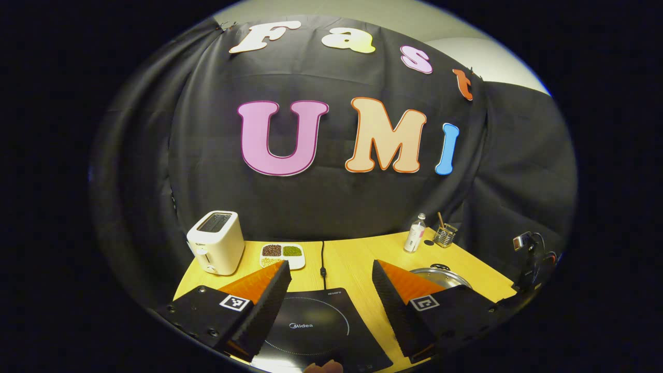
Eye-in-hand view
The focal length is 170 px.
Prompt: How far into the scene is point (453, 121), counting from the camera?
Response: The depth is 60.4 cm.

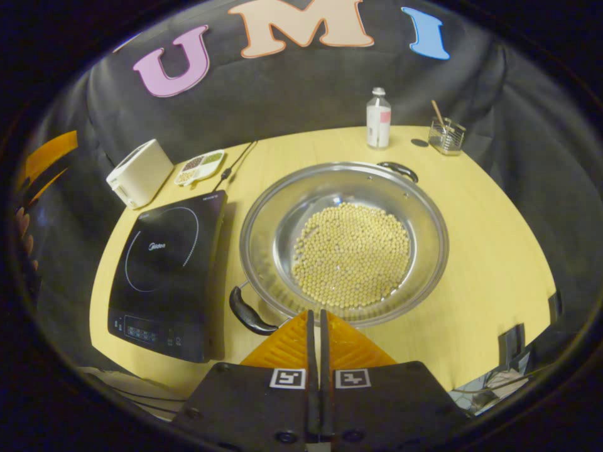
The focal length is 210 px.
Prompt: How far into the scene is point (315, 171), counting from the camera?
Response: The depth is 32.1 cm.

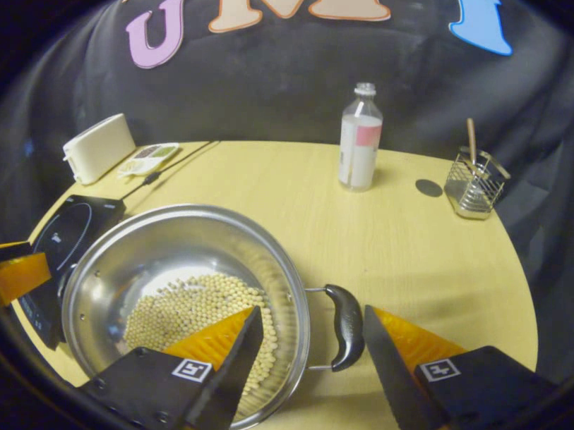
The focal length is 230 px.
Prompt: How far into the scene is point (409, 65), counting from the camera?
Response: The depth is 29.6 cm.

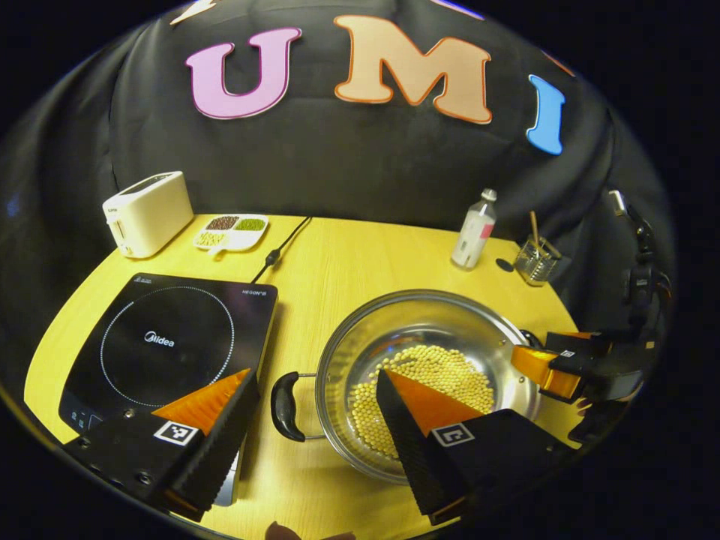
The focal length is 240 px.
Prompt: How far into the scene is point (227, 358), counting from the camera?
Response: The depth is 19.8 cm.

